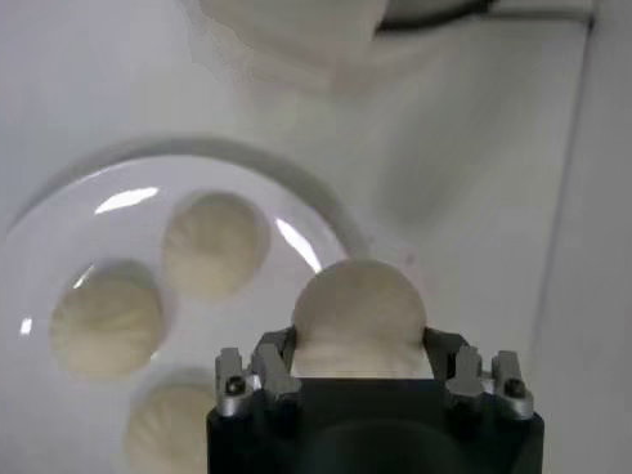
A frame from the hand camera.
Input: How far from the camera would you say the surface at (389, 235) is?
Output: 39.1 centimeters
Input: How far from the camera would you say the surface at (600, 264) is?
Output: 35.2 centimeters
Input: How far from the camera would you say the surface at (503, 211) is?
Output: 40.6 centimeters
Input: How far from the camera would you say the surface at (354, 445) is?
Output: 12.7 centimeters
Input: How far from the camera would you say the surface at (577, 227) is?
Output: 38.8 centimeters
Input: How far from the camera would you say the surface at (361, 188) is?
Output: 38.8 centimeters
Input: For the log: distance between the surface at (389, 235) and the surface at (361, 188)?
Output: 5.1 centimeters
